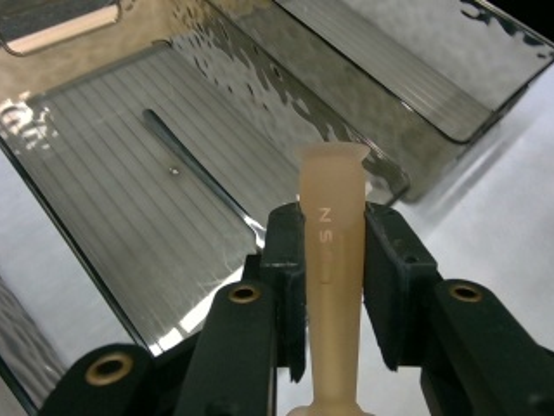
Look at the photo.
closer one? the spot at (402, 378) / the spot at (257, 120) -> The spot at (402, 378) is nearer.
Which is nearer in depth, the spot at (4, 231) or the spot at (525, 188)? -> The spot at (4, 231) sits closer.
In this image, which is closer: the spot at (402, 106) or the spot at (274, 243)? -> Pretty sure it's the spot at (274, 243).
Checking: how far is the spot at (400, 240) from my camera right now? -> That's 7.6 centimeters.
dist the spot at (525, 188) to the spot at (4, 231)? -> That's roughly 38.6 centimeters.
